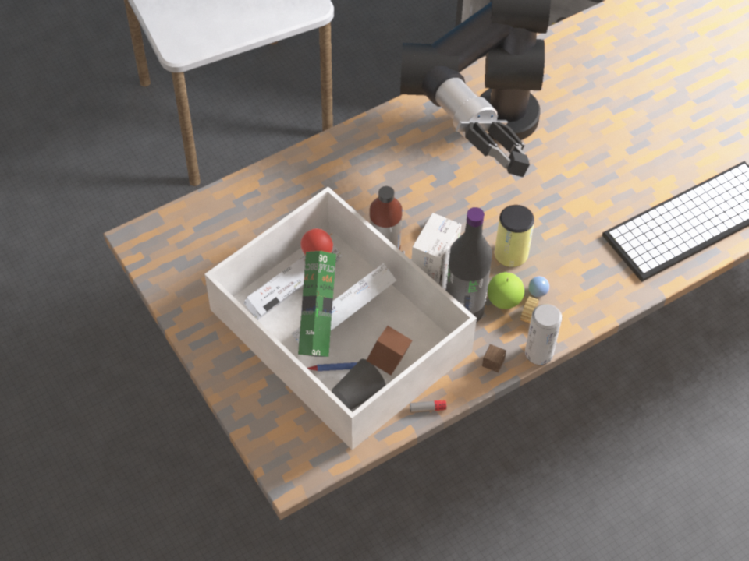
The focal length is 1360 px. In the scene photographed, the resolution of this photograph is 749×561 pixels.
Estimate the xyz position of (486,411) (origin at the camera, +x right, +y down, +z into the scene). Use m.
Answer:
(0.262, 0.306, 3.188)

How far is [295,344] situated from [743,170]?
0.985 meters

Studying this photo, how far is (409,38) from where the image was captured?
3852 millimetres

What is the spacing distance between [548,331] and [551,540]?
30.27 inches

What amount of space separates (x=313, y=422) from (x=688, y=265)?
2.628 ft

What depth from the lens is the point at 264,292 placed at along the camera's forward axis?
2545 millimetres

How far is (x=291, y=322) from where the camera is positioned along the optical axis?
2562 mm

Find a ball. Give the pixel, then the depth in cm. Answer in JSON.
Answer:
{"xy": [538, 287], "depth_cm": 257.3}

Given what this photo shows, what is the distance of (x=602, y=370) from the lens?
325.3 cm

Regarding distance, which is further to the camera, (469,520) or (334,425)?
(469,520)

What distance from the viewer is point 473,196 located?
2.736 m

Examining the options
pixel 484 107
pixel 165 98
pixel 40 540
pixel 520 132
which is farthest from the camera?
pixel 165 98

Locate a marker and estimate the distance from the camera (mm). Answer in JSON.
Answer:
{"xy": [332, 366], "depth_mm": 2495}

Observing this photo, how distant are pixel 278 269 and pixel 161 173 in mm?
1048

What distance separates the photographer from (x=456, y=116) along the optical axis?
8.480 feet

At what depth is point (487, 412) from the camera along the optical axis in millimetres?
3186

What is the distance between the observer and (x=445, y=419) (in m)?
2.453

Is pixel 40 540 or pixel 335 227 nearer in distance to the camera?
pixel 335 227

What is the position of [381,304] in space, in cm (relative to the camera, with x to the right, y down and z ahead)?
(1.4, 4.5, 258.6)
